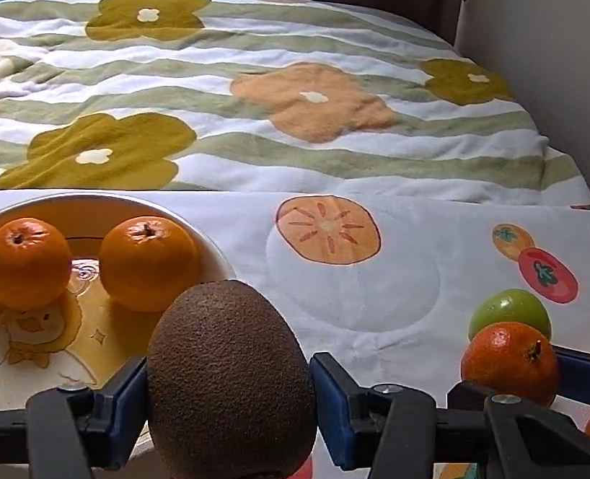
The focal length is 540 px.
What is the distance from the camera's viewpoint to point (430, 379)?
330 mm

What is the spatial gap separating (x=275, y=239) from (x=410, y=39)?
104.1 cm

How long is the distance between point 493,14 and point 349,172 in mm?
890

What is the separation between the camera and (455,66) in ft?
3.83

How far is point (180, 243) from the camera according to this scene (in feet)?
1.02

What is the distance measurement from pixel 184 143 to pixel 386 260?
45.7 centimetres

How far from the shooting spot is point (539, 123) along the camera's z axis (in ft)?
4.05

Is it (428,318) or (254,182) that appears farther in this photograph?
(254,182)

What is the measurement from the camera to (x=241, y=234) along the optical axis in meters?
0.40

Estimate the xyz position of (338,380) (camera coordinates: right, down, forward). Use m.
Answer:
(0.011, 0.034, 0.128)

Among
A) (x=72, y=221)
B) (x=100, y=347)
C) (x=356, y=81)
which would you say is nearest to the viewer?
(x=100, y=347)

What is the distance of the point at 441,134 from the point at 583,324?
603 mm

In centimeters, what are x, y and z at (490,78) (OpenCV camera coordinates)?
(45.2, -36.3, 113.3)

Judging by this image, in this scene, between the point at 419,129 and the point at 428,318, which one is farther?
the point at 419,129

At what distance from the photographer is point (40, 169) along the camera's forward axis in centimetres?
69.4

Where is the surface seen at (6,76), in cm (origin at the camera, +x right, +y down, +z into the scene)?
(-54.0, -31.4, 88.4)

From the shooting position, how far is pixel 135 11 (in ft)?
3.64

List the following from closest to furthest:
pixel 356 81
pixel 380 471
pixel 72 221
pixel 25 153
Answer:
1. pixel 380 471
2. pixel 72 221
3. pixel 25 153
4. pixel 356 81

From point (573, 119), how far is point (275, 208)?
3.256 ft

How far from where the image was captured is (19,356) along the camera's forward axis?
278mm

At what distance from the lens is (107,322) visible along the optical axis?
1.016 feet

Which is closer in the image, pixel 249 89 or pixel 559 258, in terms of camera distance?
pixel 559 258

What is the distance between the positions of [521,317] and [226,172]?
0.49 meters
